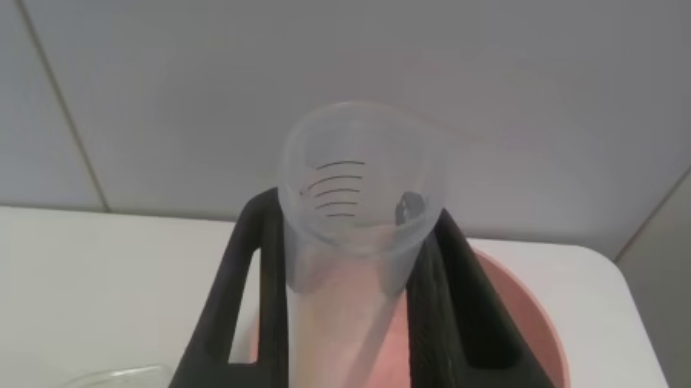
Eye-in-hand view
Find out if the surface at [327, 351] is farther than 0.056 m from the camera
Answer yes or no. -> Yes.
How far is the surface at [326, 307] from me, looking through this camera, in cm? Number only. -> 11.3
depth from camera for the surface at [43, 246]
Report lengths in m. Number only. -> 0.343
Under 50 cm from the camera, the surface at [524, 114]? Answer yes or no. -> Yes.
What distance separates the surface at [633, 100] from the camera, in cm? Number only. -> 30.3
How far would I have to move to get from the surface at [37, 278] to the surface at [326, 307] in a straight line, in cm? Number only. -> 30.0
